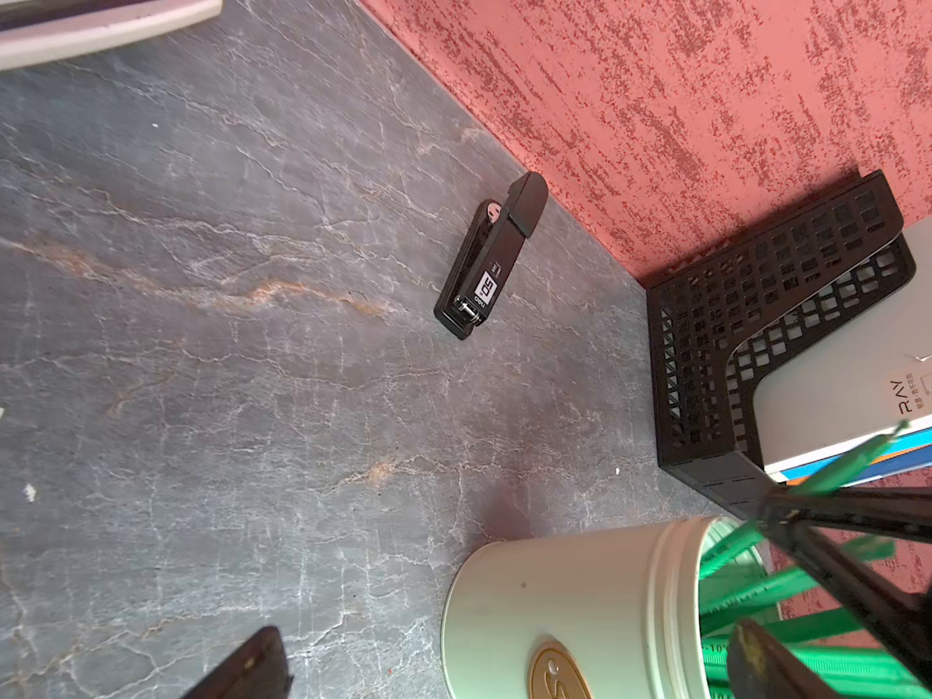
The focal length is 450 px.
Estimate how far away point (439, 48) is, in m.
0.42
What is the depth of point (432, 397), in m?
0.31
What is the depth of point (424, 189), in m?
0.36
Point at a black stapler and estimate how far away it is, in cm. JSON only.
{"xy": [491, 256], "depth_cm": 33.2}
